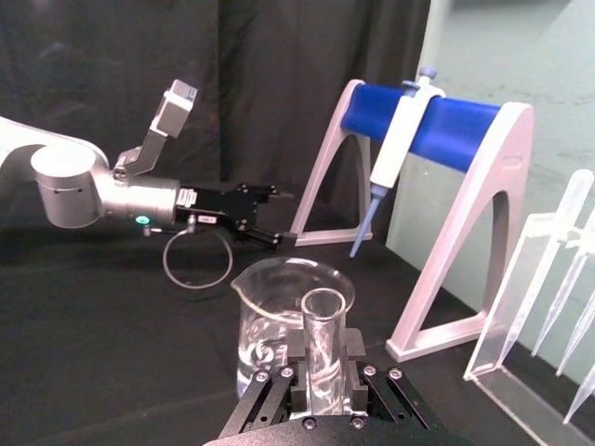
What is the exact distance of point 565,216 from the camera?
0.986ft

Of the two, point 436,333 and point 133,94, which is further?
point 133,94

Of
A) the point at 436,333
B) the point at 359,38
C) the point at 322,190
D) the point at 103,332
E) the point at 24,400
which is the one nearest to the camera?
the point at 24,400

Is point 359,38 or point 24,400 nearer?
point 24,400

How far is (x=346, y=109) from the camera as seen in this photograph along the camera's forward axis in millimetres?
559

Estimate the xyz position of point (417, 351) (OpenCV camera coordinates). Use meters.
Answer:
(0.135, 0.142, 0.405)

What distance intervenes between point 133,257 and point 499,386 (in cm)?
48.9

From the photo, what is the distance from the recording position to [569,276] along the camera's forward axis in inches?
11.89

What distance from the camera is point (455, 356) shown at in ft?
1.372

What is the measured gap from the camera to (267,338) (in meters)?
0.271

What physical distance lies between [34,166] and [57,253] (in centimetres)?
18.9

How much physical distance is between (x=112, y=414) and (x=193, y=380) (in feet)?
0.238

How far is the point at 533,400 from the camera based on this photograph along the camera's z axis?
364mm

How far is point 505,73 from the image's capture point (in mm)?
734

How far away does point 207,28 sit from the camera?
737mm

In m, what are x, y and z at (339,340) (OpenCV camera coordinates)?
(0.016, 0.044, 0.138)

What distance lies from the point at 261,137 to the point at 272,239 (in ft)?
1.696

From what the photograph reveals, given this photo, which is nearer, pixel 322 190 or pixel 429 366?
pixel 429 366

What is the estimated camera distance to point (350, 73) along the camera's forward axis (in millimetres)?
898

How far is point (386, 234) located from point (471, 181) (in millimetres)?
741

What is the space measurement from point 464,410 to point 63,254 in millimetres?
541

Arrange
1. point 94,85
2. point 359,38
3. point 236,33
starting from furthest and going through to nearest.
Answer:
point 359,38 → point 236,33 → point 94,85

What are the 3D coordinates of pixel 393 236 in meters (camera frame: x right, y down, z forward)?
(0.288, 0.038, 1.087)
